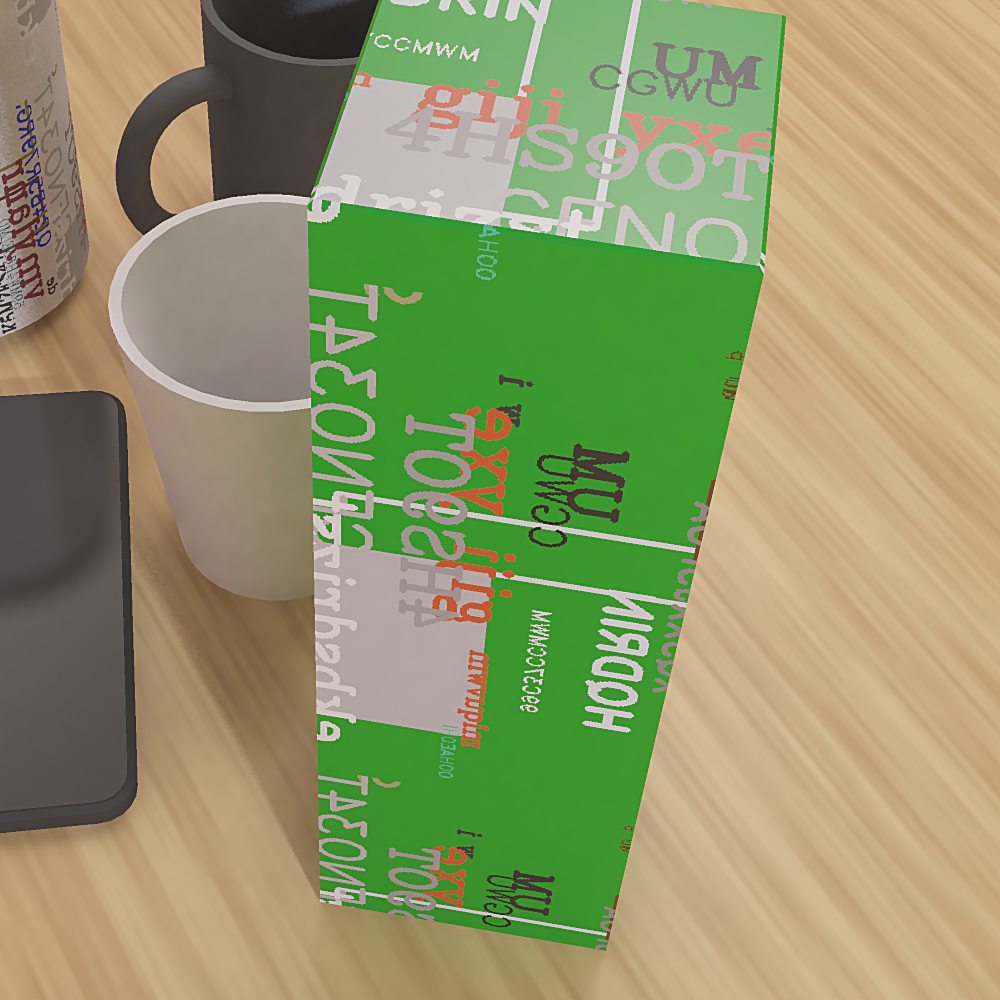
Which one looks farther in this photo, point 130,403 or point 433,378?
point 130,403

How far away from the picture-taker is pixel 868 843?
0.457 meters

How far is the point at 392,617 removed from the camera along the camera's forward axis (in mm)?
347

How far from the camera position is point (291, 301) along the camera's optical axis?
1.611 ft

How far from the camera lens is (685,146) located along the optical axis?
0.288 m

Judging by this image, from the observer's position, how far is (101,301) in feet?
1.858

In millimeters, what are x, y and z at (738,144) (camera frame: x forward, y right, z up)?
(289, 38, 56)

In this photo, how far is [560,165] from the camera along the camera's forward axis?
0.928ft

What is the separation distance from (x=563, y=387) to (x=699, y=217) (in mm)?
36

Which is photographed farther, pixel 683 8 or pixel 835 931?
pixel 835 931

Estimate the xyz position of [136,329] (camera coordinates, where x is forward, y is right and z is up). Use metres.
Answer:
(0.457, -0.091, 0.043)

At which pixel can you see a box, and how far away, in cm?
[521,432], 30.4 cm

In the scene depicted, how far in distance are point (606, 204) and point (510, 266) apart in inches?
0.68

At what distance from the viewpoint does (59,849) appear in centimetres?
44.1

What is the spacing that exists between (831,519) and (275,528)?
165mm

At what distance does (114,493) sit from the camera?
0.505 m

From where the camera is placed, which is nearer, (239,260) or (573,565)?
(573,565)

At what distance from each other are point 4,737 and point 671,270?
25.0cm
